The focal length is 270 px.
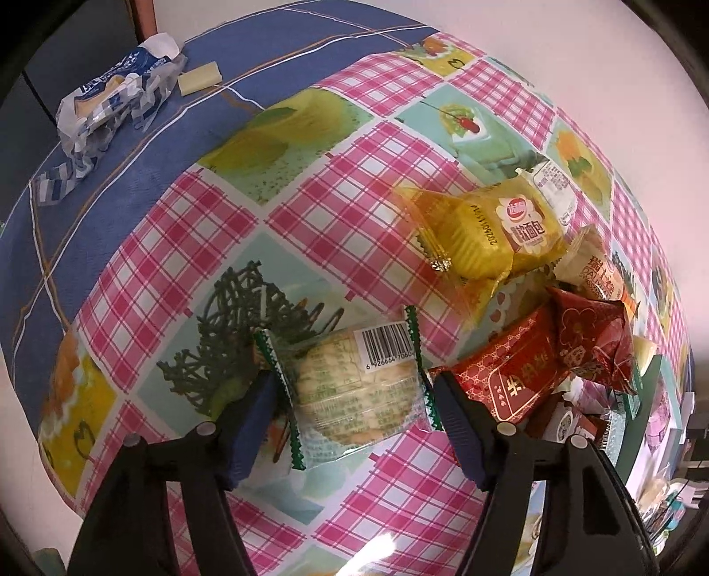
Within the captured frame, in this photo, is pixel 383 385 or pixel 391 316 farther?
pixel 391 316

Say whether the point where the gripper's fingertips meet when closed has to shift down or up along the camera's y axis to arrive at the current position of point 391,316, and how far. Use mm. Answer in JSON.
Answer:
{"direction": "up", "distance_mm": 29}

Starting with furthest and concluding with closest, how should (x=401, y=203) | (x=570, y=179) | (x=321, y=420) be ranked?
(x=570, y=179), (x=401, y=203), (x=321, y=420)

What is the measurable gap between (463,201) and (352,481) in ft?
0.470

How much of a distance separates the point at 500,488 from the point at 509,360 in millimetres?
95

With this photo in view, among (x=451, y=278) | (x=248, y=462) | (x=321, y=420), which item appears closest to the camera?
(x=248, y=462)

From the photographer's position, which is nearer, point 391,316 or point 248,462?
point 248,462

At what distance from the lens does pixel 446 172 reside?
16.2 centimetres

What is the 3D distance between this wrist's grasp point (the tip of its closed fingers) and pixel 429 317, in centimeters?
4.9

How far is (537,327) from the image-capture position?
13.9cm

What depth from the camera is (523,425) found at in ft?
0.431

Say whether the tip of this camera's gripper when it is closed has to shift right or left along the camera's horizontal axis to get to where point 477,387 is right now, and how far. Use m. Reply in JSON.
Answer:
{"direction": "right", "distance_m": 0.062}

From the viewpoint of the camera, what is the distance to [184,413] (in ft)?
0.356

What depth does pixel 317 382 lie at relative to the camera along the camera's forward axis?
0.102 metres

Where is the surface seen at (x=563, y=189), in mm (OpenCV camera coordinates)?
(175, -96, 161)

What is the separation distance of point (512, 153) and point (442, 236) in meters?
0.158

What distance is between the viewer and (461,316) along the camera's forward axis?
141mm

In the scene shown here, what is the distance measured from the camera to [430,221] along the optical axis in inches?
4.65

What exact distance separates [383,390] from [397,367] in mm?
11

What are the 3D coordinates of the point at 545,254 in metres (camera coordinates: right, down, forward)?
(0.101, -0.027, 0.116)

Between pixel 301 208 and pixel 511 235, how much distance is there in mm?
108

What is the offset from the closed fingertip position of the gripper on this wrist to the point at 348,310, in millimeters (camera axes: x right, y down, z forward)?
(-2, -32, 2)

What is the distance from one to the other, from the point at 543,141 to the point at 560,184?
90 mm

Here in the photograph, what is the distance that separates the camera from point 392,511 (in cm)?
11.4

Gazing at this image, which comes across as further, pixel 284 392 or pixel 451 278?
pixel 451 278

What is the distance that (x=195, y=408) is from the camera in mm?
110

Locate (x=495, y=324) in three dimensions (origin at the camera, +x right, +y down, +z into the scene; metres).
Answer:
(0.083, 0.012, 0.145)
